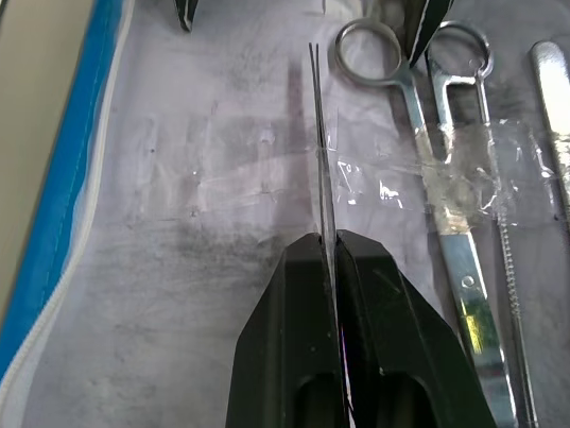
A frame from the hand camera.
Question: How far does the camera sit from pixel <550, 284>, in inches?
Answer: 4.4in.

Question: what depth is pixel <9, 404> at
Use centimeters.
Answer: Roughly 9.2cm.

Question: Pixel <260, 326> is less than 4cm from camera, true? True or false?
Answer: False

